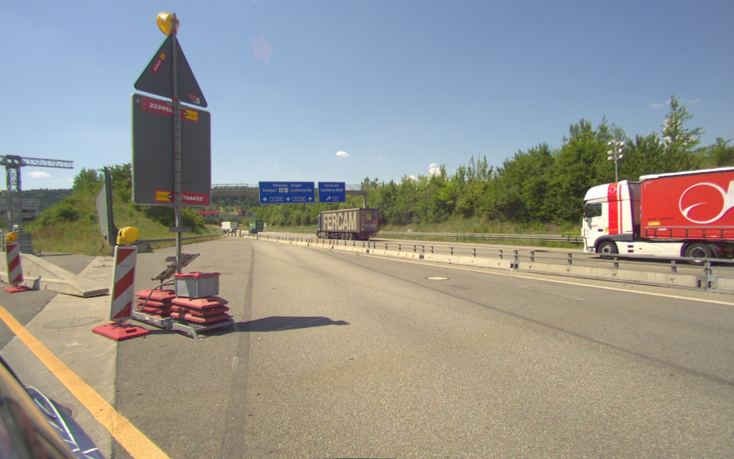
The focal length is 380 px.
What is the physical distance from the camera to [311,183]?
211 feet

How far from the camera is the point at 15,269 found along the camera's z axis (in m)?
10.3

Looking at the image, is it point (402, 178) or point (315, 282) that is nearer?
point (315, 282)

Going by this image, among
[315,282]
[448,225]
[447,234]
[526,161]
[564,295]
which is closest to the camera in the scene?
[564,295]

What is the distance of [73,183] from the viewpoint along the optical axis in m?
77.6

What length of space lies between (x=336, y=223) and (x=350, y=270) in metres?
38.2

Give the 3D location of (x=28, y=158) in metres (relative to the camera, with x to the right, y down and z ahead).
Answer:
(-23.40, -4.75, 26.80)

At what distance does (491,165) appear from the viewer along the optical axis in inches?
2072

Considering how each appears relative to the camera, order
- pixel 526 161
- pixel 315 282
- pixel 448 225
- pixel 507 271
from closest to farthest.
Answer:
pixel 315 282
pixel 507 271
pixel 526 161
pixel 448 225

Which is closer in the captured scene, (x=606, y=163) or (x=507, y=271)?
(x=507, y=271)

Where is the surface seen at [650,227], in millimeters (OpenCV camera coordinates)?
(13447, -51, 17728)

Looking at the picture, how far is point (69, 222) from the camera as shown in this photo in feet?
163

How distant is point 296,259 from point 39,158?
22.1 metres

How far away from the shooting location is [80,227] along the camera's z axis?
49214 mm

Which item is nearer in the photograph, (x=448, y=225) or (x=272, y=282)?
(x=272, y=282)

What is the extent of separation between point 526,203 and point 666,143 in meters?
12.3

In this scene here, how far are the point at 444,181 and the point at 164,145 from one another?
176 feet

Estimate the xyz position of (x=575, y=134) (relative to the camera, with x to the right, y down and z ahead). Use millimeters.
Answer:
(21865, -9282, 38933)

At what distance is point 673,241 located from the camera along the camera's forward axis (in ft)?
55.6

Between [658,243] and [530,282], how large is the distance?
11.2 meters

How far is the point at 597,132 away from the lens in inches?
1493

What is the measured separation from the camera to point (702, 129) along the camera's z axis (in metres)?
40.3

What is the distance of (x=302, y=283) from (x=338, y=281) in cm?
105
